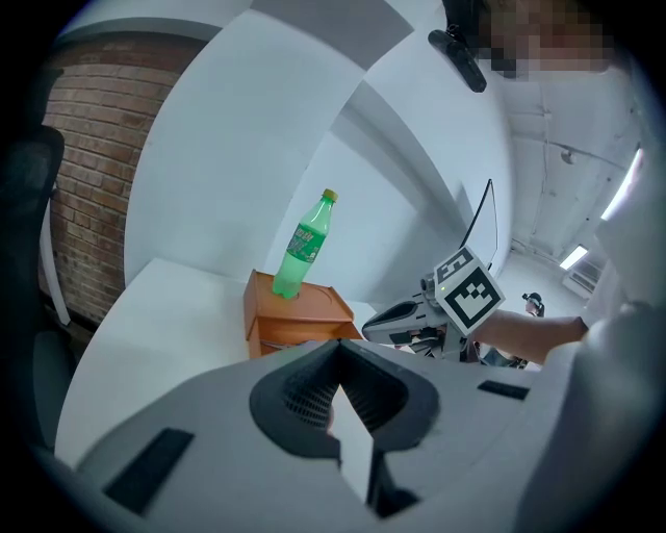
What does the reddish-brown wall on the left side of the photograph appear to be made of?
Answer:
Brick
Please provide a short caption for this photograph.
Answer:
Gripper's view of a tabletop workspace
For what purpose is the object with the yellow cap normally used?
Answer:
It is normally used to hold a beverage for drinking.
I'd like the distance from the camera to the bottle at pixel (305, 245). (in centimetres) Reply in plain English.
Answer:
Around 29 cm.
